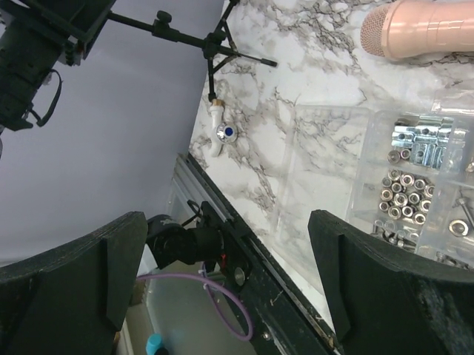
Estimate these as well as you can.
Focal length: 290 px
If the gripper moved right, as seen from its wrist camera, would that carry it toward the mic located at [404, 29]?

yes

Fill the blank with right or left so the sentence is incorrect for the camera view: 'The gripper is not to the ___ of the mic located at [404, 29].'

left

